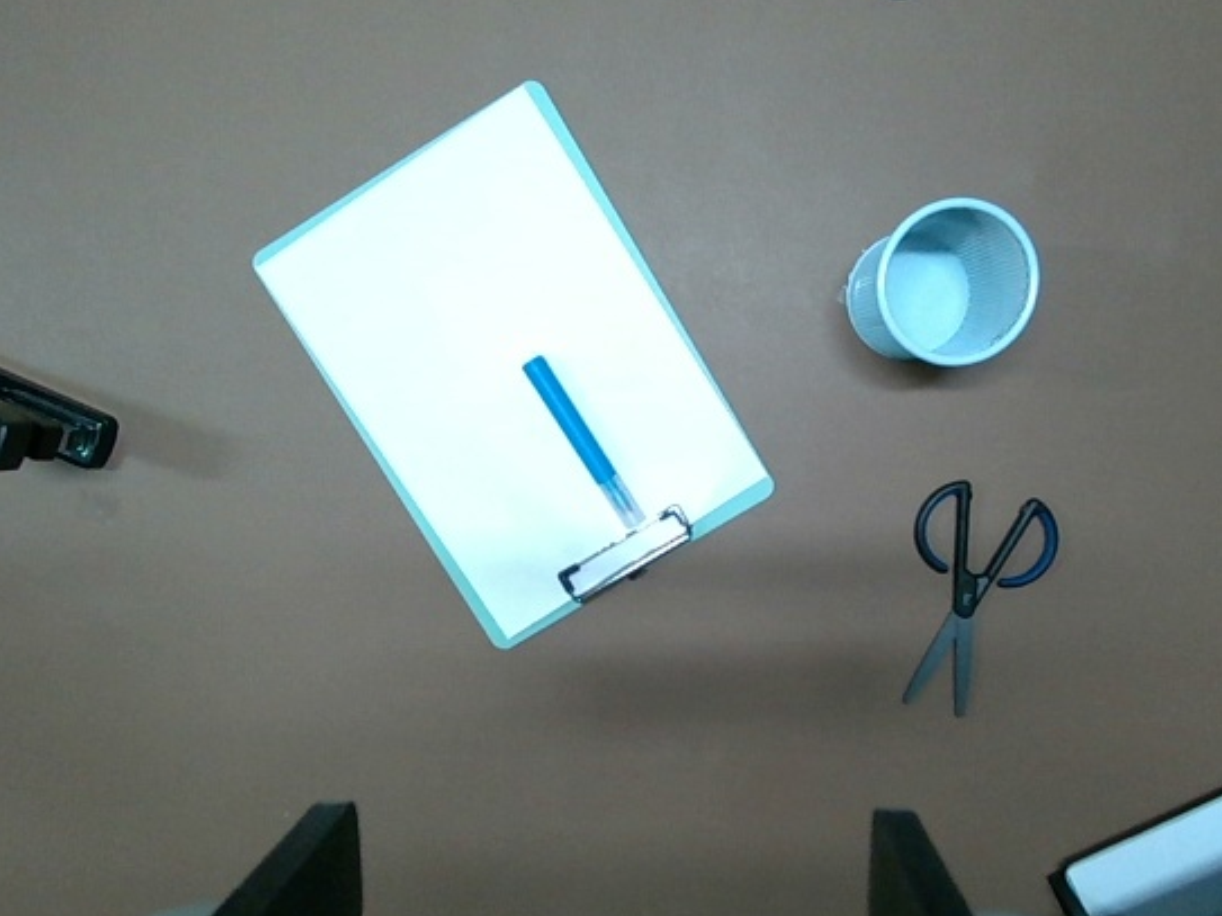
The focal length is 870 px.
If x were measured rightward from the left edge, which of the scissors seen at 968,584 and the image centre would have the higher x, the centre or the object?
=> the object
Sliding the camera sideways to centre the scissors seen at 968,584, which way should it move, left or right?
=> right
